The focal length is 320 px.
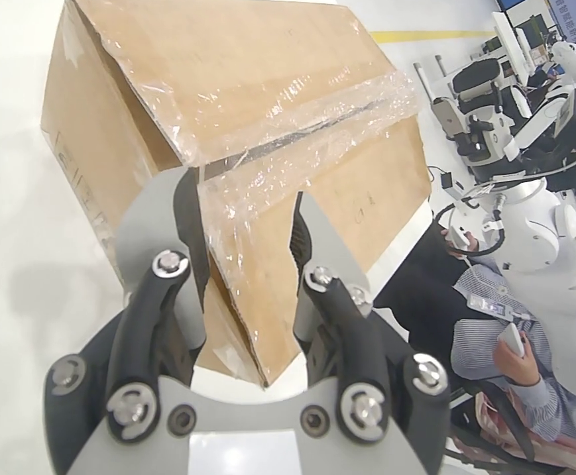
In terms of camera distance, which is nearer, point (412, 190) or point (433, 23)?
point (412, 190)

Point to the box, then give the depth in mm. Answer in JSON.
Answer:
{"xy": [224, 55], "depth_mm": 185}

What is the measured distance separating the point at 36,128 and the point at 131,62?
182mm

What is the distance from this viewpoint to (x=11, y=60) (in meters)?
0.238

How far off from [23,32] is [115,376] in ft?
1.168

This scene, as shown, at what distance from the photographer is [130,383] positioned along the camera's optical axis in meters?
0.064

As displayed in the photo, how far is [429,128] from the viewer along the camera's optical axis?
264.6 cm

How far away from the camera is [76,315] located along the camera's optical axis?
25.5 cm

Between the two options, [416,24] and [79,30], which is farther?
[416,24]

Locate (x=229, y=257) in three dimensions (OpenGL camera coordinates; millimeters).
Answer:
(-30, -10, -161)

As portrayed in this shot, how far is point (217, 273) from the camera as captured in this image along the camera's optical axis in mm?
167

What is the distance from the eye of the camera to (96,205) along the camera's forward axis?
0.233 m

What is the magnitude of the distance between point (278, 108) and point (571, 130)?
31.2 cm

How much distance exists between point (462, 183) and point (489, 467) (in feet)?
7.742

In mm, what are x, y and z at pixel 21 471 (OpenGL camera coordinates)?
(-193, -173, -216)

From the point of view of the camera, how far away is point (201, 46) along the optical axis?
0.176 metres

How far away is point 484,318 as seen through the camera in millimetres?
925
